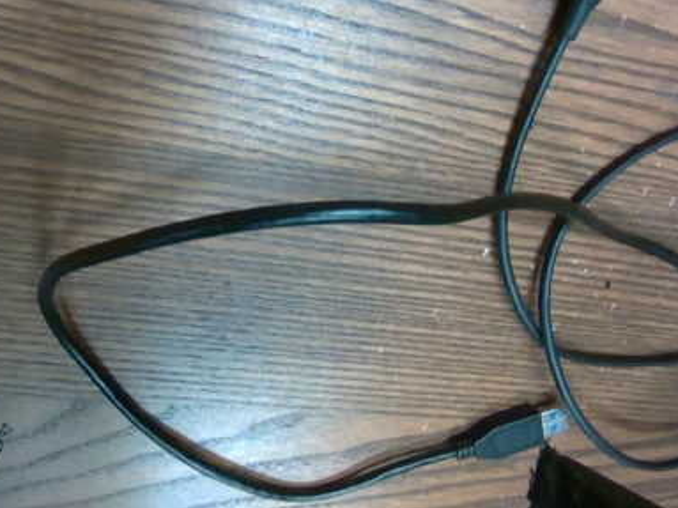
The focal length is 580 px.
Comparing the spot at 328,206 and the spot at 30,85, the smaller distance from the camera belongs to the spot at 30,85.
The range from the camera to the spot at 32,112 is 16 centimetres.
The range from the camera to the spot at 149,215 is 18 centimetres.
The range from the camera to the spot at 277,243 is 19 centimetres.
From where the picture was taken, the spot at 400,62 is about 18 centimetres away.
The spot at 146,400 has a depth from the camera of 20 centimetres.
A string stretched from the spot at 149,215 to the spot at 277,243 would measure 4 centimetres.
